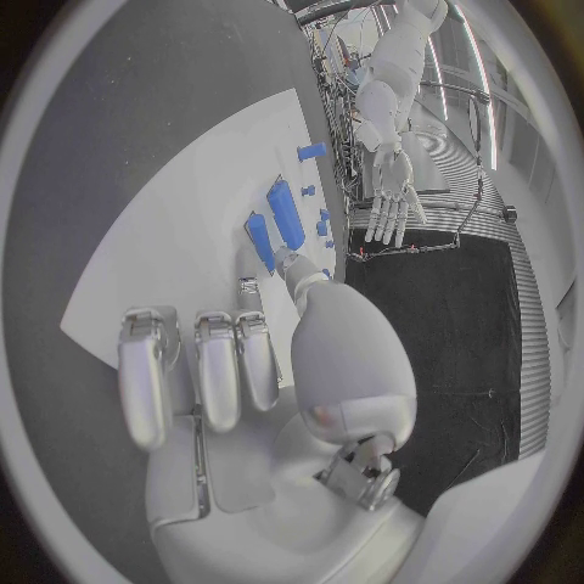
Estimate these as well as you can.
### I want to know how far point 398,299 is from the camera. Report lengths in m. Leave out the unit.
0.904

### How far from the camera would you say point 267,174 is, in m? Leave out the unit.
0.163

### Say whether point 178,169 sits closer to the lens than point 410,155 does.
yes

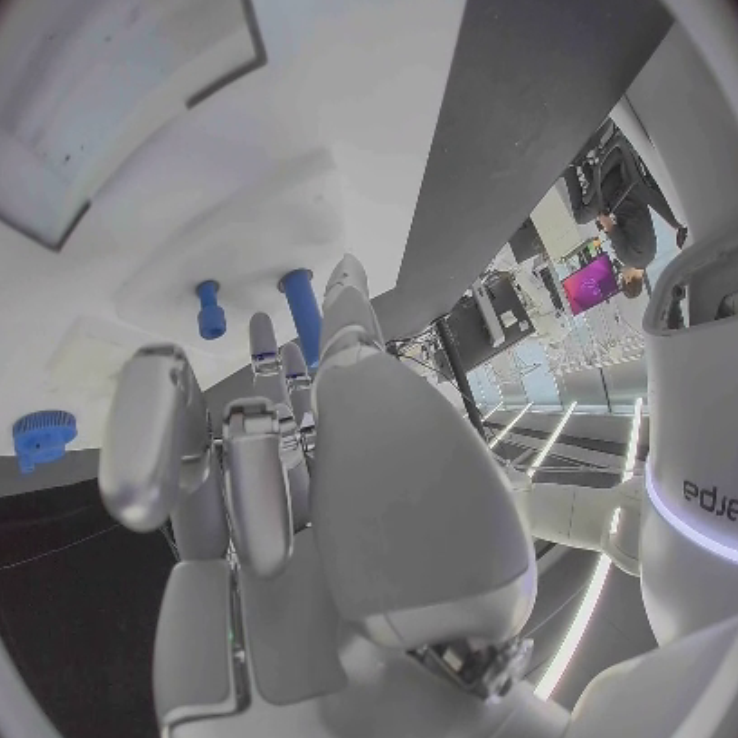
### I want to know how far point 505,326 is from the camera. Report lengths in m. Leave out the unit.
1.193

### How far from the camera would you say point 465,266 is, in m? Leave out the unit.
0.298

### Say whether point 270,306 sits closer to the lens than point 469,214 does.
yes

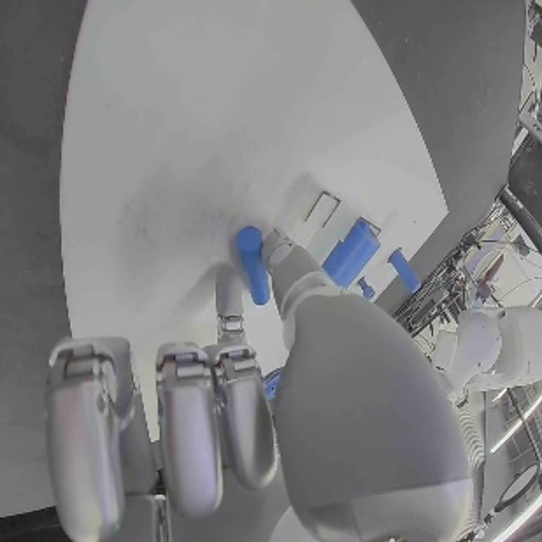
### I want to know how far point 206,132 is from the camera. Report lengths in m. Leave out the unit.
0.088

### How far from the camera would you say point 188,111 is, in m? Leave out the unit.
0.079

### Say whether point 169,93 sits closer to the lens than point 455,102 does.
yes

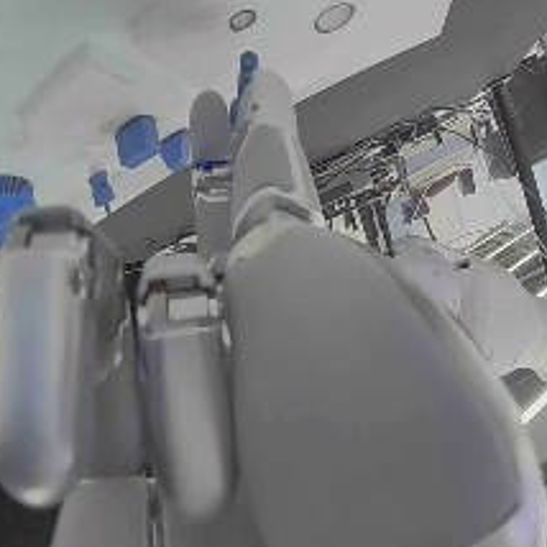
### I want to know how far point 361,24 is from the camera. Report lengths in m. Leave out the unit.
0.171

### How far from the camera would you say point 31,121 is, in m? Leave out the unit.
0.140

### Say whether point 325,175 sits closer to the lens than point 83,129 does.
no

